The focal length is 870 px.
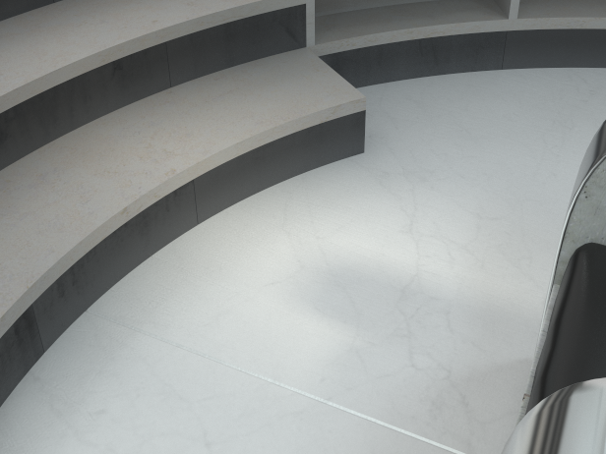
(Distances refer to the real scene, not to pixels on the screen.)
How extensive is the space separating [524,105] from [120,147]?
123cm

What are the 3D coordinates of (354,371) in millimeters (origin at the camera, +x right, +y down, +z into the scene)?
(103, 289, 1745)

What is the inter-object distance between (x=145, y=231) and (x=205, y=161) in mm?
222

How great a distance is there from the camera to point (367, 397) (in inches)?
66.6

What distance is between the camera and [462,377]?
173 centimetres

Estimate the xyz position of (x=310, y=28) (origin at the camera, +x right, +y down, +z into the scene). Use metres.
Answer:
(0.02, -0.58, 2.52)

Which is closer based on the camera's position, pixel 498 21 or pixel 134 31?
pixel 134 31

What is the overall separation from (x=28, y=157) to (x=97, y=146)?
164 mm

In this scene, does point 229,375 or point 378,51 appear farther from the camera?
point 378,51

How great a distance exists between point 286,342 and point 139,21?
994 mm

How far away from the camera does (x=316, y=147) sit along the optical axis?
2.30 meters

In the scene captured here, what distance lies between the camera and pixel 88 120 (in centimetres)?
220

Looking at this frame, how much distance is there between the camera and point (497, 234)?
6.89 feet

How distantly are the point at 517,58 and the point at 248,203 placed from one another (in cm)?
111

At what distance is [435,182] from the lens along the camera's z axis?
228cm

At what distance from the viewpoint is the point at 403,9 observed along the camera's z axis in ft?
9.06

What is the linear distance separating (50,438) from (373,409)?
60cm

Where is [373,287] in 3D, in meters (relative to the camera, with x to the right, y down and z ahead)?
(0.16, 0.13, 1.95)

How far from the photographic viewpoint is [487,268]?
200 centimetres

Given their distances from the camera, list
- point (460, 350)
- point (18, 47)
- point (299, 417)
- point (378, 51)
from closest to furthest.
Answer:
point (299, 417) → point (460, 350) → point (18, 47) → point (378, 51)

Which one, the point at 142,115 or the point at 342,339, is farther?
the point at 142,115

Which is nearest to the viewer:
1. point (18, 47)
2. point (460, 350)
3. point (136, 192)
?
point (460, 350)

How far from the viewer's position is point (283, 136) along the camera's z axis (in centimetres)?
221
